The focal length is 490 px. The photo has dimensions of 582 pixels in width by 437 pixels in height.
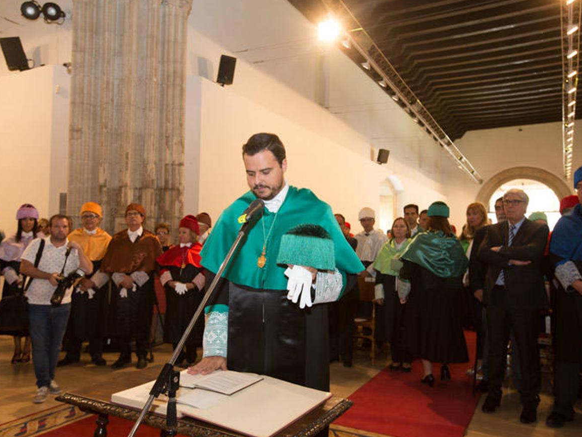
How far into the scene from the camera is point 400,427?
3.72 meters

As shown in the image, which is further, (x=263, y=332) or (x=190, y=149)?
(x=190, y=149)

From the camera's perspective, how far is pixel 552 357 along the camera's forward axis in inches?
209

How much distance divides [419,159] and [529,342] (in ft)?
51.5

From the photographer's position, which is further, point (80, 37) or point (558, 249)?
point (80, 37)

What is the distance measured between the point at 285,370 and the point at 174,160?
5.33 meters

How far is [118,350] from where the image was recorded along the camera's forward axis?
6167 millimetres

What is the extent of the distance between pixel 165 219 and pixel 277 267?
507 centimetres

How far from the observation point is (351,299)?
5.71 metres

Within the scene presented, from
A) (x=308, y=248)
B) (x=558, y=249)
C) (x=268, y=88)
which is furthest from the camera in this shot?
(x=268, y=88)

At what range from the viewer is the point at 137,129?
669 cm

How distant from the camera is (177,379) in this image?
1.37 m

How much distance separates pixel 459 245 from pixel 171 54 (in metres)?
4.61

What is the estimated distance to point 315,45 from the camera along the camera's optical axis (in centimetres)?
1076

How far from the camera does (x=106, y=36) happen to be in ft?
21.7

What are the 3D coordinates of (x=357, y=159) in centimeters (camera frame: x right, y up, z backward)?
(168, 150, -1243)

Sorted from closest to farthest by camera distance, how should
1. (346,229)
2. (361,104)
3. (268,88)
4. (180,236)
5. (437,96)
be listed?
(180,236), (346,229), (268,88), (361,104), (437,96)

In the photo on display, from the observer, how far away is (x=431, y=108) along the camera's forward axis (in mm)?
16637

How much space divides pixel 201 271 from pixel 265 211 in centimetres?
352

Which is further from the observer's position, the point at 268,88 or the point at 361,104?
the point at 361,104

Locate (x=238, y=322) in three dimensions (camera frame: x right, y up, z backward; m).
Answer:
(-0.21, -0.41, -1.92)

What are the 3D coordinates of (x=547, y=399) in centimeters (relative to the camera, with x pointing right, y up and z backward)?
(241, -170, -465)

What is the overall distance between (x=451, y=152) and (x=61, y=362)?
47.2 ft
